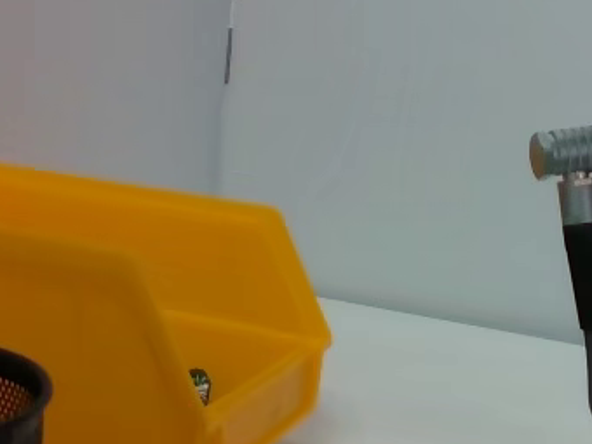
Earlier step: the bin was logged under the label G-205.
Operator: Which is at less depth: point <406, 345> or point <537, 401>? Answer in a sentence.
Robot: Looking at point <406, 345> and point <537, 401>, the camera sits closer to point <537, 401>.
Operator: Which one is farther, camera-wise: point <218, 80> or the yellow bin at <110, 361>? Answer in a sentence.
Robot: Of point <218, 80> and the yellow bin at <110, 361>, the one sitting further away is point <218, 80>.
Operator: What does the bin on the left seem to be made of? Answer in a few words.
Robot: Smooth, coloured plastic
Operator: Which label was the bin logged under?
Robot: The bin was logged under the label G-205.
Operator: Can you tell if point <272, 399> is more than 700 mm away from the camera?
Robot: No
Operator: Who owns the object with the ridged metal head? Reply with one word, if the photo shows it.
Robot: Unknown
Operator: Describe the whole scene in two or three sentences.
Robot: An open-fronted yellow-orange bin sits on a white surface, with a small dark and greenish item inside it. Part of a black mesh cup or holder shows at the lower left, and a tool-like object with a ridged silver head and a black lower part is at the right edge. Plain pale walls fill the background.
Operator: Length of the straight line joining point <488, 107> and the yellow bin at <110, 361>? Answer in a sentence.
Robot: The actual distance between point <488, 107> and the yellow bin at <110, 361> is close to 467 mm.
